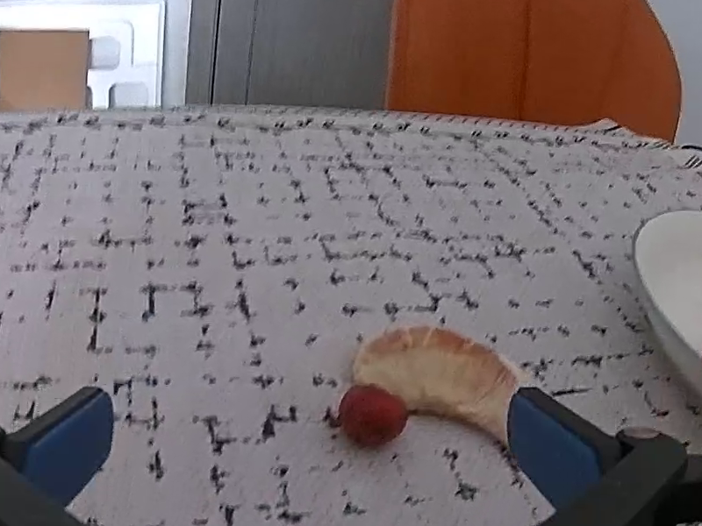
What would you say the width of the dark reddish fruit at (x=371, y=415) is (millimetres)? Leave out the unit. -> 25
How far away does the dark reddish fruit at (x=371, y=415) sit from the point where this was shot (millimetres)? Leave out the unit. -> 228
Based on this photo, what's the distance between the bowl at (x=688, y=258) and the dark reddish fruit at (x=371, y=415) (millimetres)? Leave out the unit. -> 243
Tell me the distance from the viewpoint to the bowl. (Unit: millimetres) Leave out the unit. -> 347
